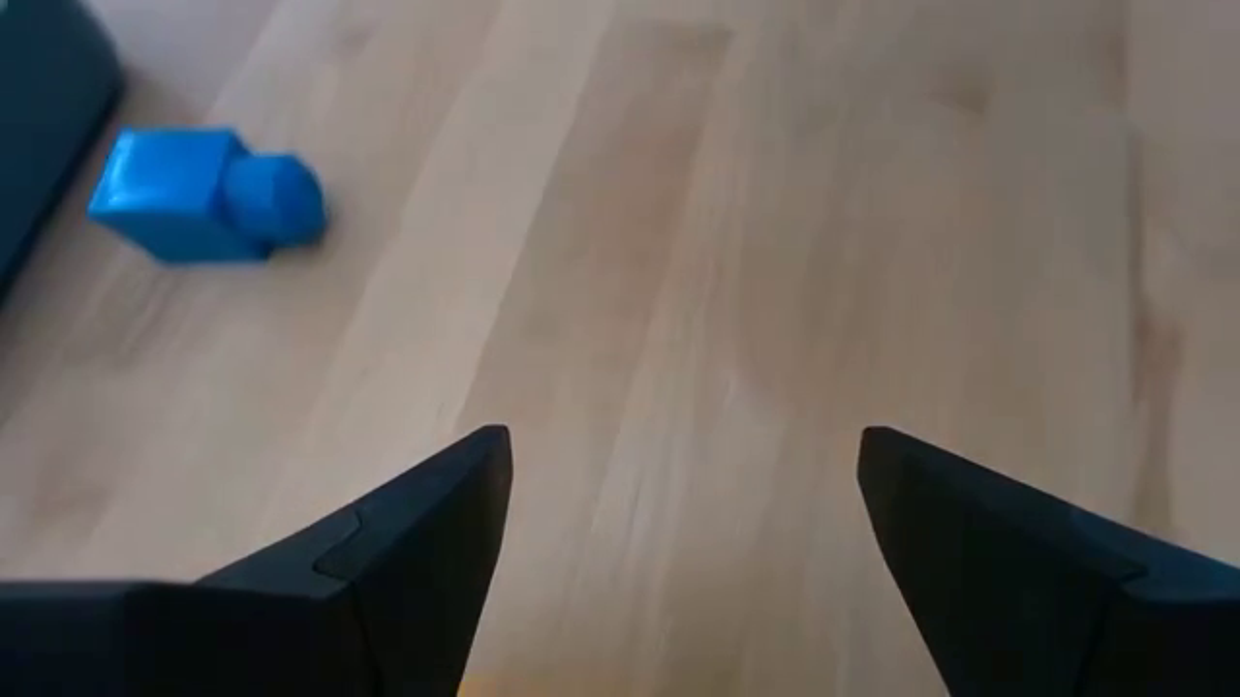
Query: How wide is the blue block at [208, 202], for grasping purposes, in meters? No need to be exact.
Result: 0.04 meters wide.
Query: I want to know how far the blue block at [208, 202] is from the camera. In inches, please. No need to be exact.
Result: I'd estimate 7 inches.
